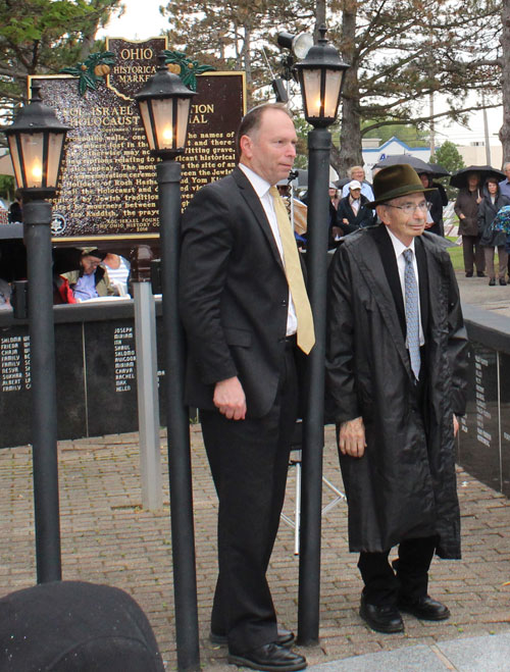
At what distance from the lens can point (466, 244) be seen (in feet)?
59.3

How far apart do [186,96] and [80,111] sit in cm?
279

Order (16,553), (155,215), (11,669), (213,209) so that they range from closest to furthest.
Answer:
1. (11,669)
2. (213,209)
3. (16,553)
4. (155,215)

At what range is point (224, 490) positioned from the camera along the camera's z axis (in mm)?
4246

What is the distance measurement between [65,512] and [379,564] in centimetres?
306

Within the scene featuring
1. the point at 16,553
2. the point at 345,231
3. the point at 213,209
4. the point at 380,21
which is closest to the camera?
the point at 213,209

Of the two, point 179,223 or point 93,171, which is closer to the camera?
point 179,223

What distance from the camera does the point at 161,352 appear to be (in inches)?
366

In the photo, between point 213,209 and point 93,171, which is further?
point 93,171

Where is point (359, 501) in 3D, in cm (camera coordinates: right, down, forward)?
(45, 72, 450)

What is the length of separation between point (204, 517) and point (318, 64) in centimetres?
338

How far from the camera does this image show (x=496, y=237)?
16.6m

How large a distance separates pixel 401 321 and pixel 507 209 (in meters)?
9.05

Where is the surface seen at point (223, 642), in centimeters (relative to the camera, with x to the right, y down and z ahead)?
(-14, 134, 454)

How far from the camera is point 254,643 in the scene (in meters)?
4.22

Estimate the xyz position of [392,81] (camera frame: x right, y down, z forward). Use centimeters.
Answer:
(401, -746, 3039)

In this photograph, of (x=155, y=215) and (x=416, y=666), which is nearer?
(x=416, y=666)

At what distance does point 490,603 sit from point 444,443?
3.23 ft

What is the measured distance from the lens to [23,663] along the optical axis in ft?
3.92

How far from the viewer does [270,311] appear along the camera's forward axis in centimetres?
415

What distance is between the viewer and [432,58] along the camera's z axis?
2973 cm

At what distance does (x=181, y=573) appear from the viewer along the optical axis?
14.1ft

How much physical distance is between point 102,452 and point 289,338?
471 centimetres
